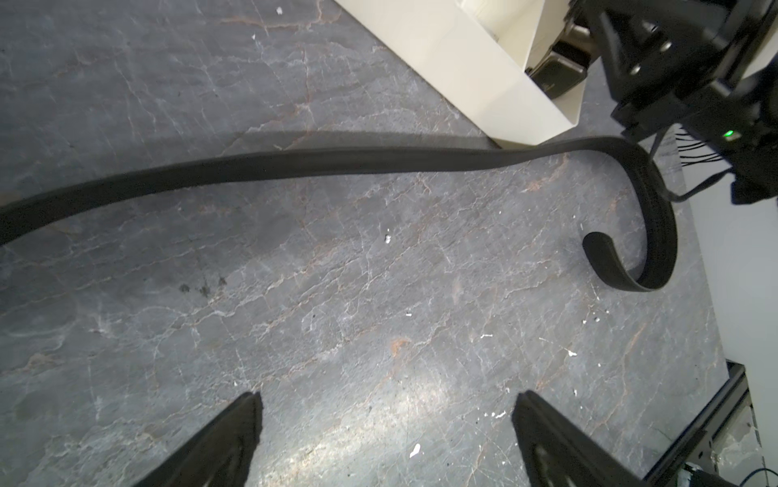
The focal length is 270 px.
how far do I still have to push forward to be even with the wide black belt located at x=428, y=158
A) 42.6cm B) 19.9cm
B) 19.9cm
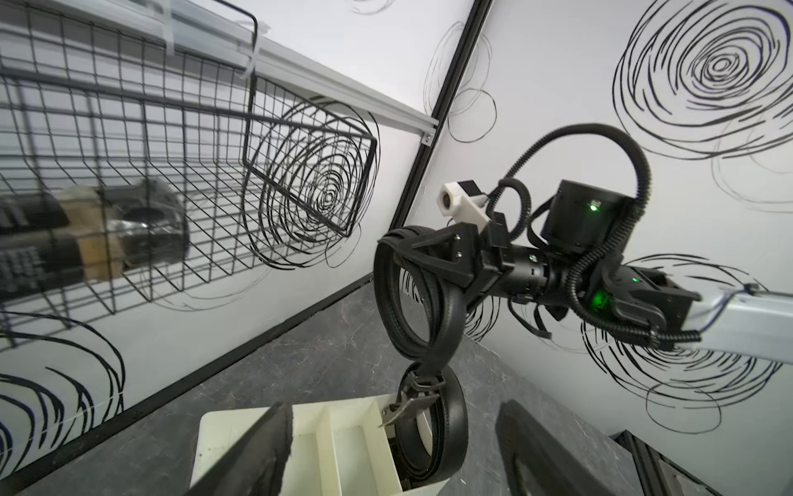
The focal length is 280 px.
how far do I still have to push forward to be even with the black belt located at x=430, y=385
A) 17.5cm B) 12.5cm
A) 17.5cm
